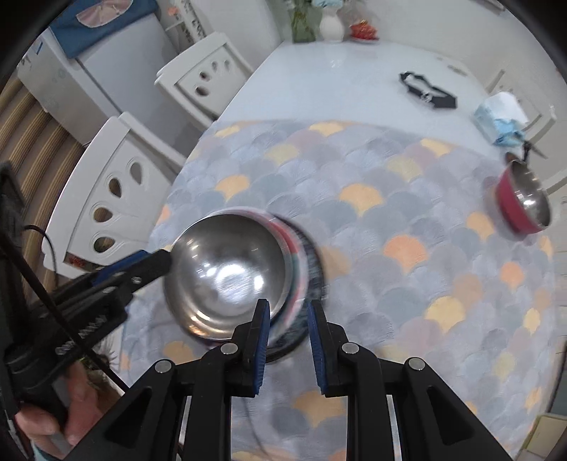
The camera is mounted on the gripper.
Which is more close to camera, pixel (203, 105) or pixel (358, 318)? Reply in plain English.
Looks like pixel (358, 318).
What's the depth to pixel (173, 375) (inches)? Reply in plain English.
The camera is 2.4 inches from pixel (173, 375).
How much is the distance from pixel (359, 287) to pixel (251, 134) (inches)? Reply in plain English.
The distance is about 12.5 inches.
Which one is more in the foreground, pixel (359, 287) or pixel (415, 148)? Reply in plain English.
Pixel (359, 287) is the nearer one.
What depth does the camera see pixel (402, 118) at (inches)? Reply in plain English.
12.7 inches.
